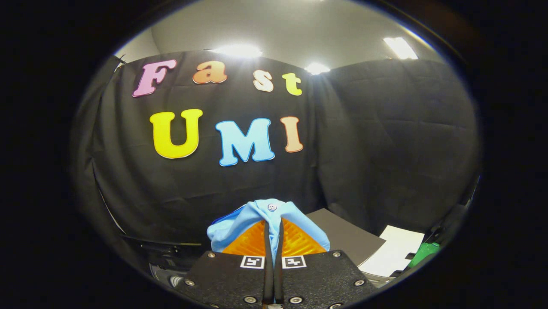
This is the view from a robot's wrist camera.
How far is point x=290, y=186 from me, looking through this camera? I need it in centimeters.
103.5 centimetres.
Is point x=284, y=136 in excess of 50 centimetres from the lens?
yes
How far do you reckon point x=290, y=186 is from point x=371, y=199? I need it in centimeters.
Just about 63.6 centimetres.
At what distance from the camera does point x=213, y=184 appear? I need it in centimeters.
Its depth is about 77.7 centimetres.
Has point x=291, y=253 got more than 3.6 centimetres of space between it and the camera?
yes
